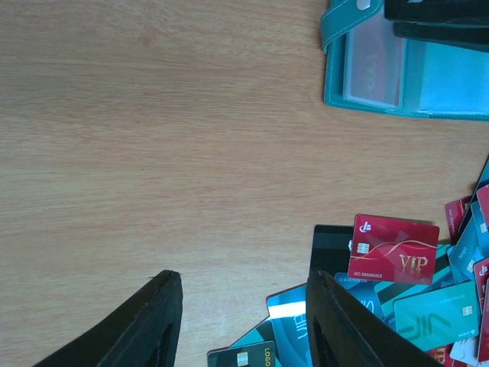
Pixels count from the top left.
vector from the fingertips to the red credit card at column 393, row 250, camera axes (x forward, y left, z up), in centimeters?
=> (16.4, -13.1, -2.6)
